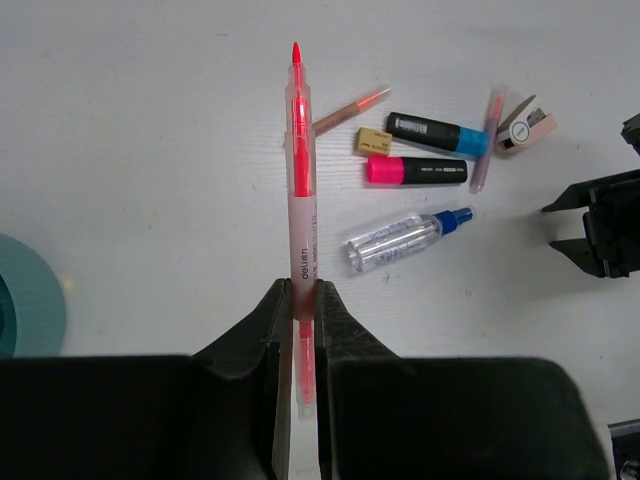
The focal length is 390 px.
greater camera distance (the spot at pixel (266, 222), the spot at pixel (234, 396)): the spot at pixel (266, 222)
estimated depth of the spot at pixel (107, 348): 32.9 centimetres
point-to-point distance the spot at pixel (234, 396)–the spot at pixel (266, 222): 32.3 centimetres
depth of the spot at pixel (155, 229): 34.3 centimetres
